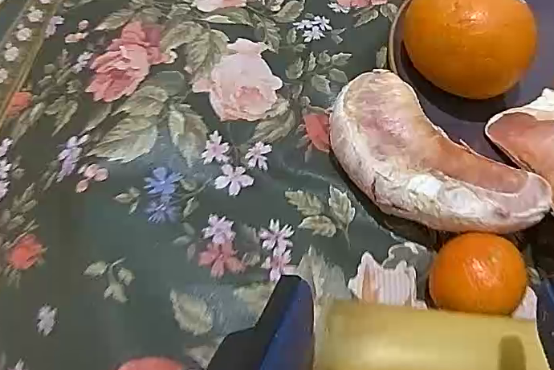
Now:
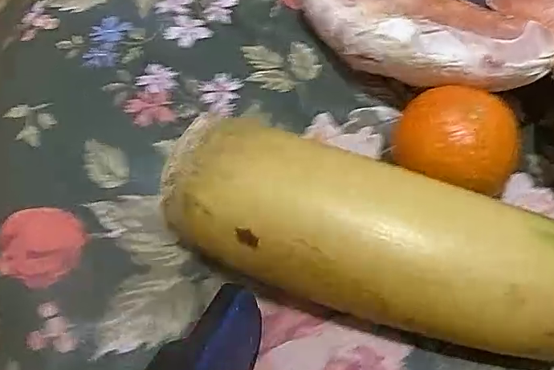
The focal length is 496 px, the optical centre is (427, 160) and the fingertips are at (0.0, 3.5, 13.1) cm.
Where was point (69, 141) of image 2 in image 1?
[154, 295]
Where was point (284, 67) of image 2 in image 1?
[326, 211]
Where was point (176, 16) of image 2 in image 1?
[220, 165]
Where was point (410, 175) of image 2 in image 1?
[455, 315]
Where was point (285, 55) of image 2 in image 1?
[325, 199]
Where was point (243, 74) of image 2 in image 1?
[294, 221]
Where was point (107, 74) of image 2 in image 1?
[173, 228]
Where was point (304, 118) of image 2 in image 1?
[353, 259]
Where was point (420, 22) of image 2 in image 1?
[442, 178]
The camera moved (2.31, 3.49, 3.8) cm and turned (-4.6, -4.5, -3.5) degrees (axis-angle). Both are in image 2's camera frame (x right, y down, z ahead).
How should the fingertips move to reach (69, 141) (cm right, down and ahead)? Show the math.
Match in image 1: (154, 295)
Lens distortion: too large to triangulate
Depth: about 12.1 cm
Right of the camera: about -10.8 cm
Down from the camera: about -0.6 cm
Offset = (right, down, depth) - fingertips = (-10.8, -0.6, 12.1) - (0.0, 3.5, 13.1) = (-10.8, -4.1, -1.0) cm
Between the fingers? no
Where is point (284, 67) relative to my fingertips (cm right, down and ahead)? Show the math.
Match in image 1: (326, 211)
Lens distortion: small
Corrected for the turn = (326, 211) rotated by (4.6, 4.5, 3.5) degrees = (365, 166)
Parallax in y = 166 - 67 = 99 px
Pixels from centre = 166 - 160 = 6 px
Depth = (focal length * move down - pixels from centre * move ahead) / parallax = (496 * 3.49 - 6 * 3.8) / 99 = (1731.04 - 22.8) / 99 = 1708.24 / 99 = 17.3 cm
Right of the camera: about -5.2 cm
Down from the camera: about -3.4 cm
Offset = (right, down, depth) - fingertips = (-5.2, -3.4, 17.3) - (0.0, 3.5, 13.1) = (-5.2, -6.9, 4.2) cm
Between the fingers? no
